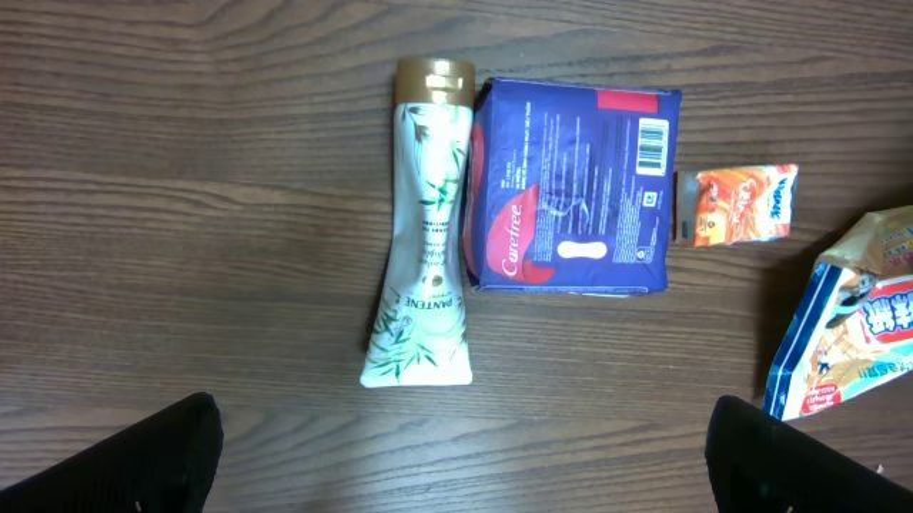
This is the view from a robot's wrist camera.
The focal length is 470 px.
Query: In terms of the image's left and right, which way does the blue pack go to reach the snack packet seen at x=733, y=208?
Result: right
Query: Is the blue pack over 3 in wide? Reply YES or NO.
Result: YES
